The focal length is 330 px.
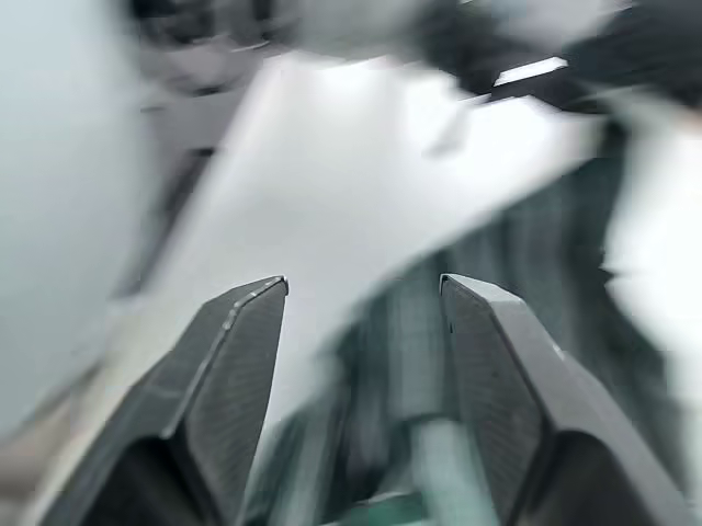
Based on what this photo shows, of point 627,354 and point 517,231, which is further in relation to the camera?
point 517,231

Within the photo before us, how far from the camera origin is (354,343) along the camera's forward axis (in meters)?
0.22

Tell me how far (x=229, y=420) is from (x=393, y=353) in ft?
0.54

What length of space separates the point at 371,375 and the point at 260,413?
13.4cm

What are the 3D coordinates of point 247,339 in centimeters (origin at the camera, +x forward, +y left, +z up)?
(7.2, 2.3, -1.4)

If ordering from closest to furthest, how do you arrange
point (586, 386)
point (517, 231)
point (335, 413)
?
1. point (586, 386)
2. point (335, 413)
3. point (517, 231)

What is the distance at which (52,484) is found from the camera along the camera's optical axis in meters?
0.16

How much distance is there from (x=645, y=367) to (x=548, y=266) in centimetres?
9.9

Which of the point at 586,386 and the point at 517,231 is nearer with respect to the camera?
the point at 586,386

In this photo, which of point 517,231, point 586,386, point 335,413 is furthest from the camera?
point 517,231

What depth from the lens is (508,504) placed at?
6.1 cm

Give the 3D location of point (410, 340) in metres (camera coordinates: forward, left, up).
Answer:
(0.226, -0.037, -0.044)

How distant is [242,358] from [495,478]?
2.19 inches

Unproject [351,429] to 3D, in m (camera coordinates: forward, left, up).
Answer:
(0.184, 0.002, -0.085)

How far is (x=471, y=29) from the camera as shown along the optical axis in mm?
185

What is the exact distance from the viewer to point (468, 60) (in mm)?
196

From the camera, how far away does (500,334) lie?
64 mm

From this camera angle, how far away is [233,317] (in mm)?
68

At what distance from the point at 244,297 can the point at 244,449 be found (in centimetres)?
3.2

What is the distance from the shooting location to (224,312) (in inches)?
2.73

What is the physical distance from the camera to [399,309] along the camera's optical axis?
243 mm
